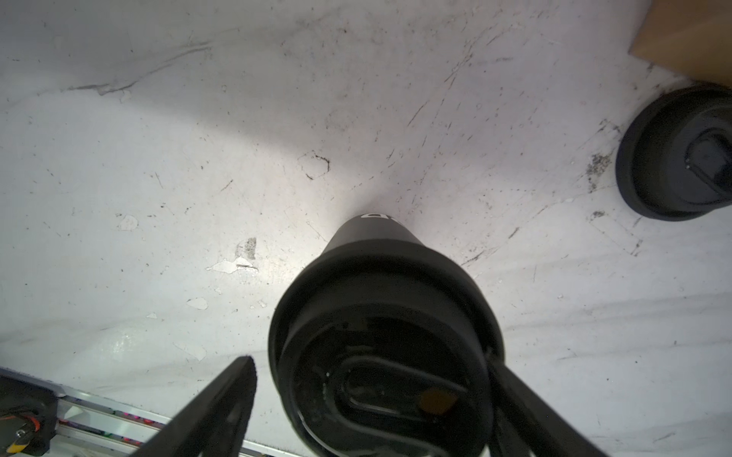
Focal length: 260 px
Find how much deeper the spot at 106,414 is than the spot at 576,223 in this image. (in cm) It's 5.3 centimetres farther away.
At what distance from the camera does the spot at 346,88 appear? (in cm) 18.8 centimetres or so.
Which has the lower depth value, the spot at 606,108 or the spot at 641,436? Closer: the spot at 606,108
